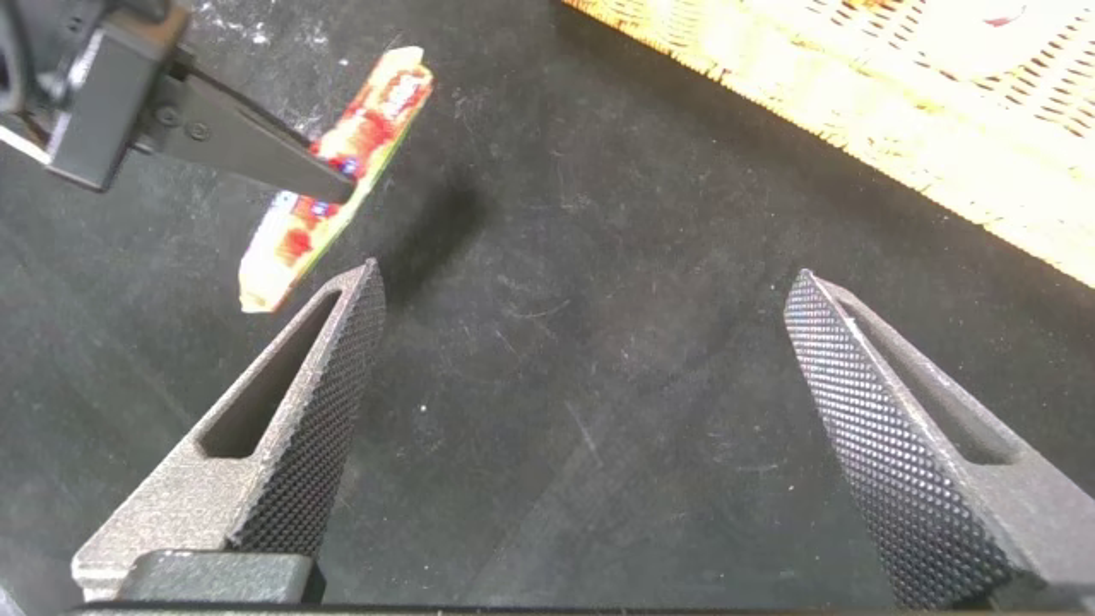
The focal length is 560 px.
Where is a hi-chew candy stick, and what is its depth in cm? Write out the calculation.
Location: (301, 225)
Edges: (242, 307), (422, 57)
Apparent size = √((422 − 242)² + (307 − 57)²) = 308 px
True size ≈ 13.8 cm
Distance from the camera = focal length × true size ÷ apparent size = 560 × 13.8 ÷ 308 = 25.1 cm
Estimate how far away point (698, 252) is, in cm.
27.2
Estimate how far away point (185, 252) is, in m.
0.33
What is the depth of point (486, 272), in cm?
29.3
